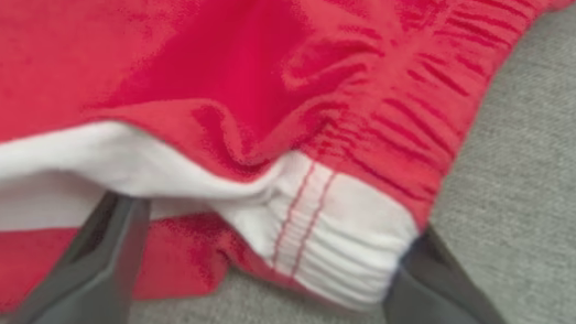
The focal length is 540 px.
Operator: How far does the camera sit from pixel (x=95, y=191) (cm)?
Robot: roughly 9.3 centimetres
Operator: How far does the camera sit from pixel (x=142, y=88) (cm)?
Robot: roughly 10.0 centimetres
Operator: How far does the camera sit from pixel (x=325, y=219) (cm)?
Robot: roughly 8.6 centimetres
